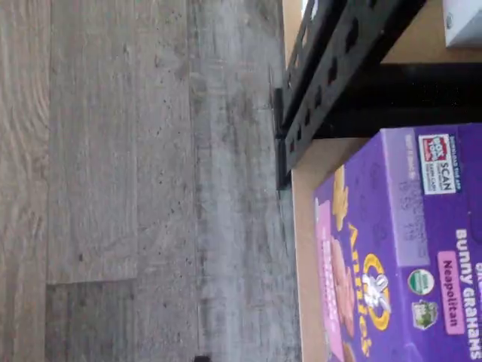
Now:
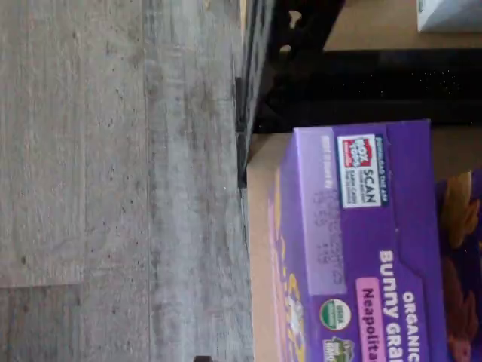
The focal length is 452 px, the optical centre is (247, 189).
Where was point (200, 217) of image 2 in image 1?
[243, 217]
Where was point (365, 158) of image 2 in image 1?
[441, 153]
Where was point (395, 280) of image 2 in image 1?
[468, 253]
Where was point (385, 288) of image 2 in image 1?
[461, 260]
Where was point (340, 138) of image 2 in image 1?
[420, 137]
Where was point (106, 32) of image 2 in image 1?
[154, 47]
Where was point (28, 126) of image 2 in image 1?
[83, 133]
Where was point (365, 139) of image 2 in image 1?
[441, 138]
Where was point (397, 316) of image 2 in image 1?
[471, 282]
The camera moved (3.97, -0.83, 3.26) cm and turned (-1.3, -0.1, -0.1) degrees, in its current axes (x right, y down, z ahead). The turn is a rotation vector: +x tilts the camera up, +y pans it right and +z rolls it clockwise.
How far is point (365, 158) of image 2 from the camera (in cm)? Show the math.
Match in image 1: (441, 153)
Lens distortion: small
With the camera's turn undone = (441, 153) rotated by (1.3, 0.1, 0.1) degrees = (442, 143)
Disparity in x = 442 - 365 = 77 px
Pixels from centre = 442 - 247 = 195 px
Depth = (focal length × move right - pixels from centre × move ahead) / disparity = (452 × 3.97 - 195 × 3.26) / 77 = (1794.44 - 635.7) / 77 = 1158.74 / 77 = 15.0 cm
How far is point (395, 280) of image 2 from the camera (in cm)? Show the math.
Match in image 1: (468, 253)
Lens distortion: small
With the camera's turn undone = (468, 253) rotated by (1.3, 0.1, 0.1) degrees = (468, 243)
Disparity in x = 468 - 395 = 73 px
Pixels from centre = 468 - 247 = 221 px
Depth = (focal length × move right - pixels from centre × move ahead) / disparity = (452 × 3.97 - 221 × 3.26) / 73 = (1794.44 - 720.46) / 73 = 1073.98 / 73 = 14.7 cm
